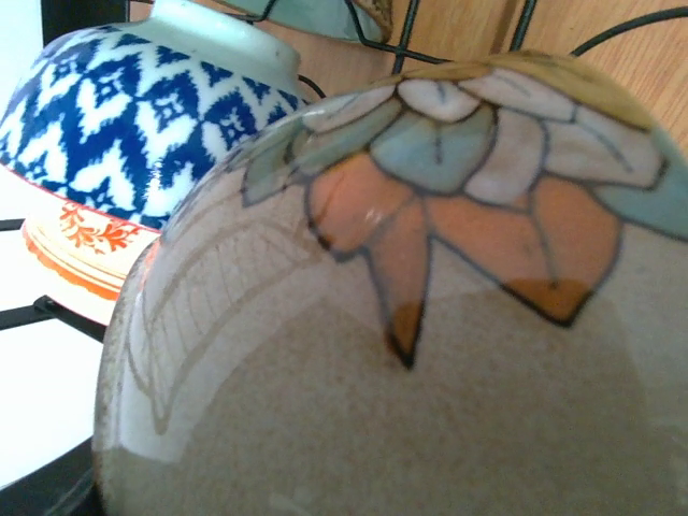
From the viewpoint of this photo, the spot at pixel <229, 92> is 10.8 cm away.
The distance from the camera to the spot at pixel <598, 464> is 4.9 cm.
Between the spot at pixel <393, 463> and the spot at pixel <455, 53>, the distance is 13.4 cm.
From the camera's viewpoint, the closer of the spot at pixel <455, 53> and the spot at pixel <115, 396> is the spot at pixel <115, 396>.
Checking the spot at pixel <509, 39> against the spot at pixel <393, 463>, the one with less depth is the spot at pixel <393, 463>.
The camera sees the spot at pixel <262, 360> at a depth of 5.7 cm.
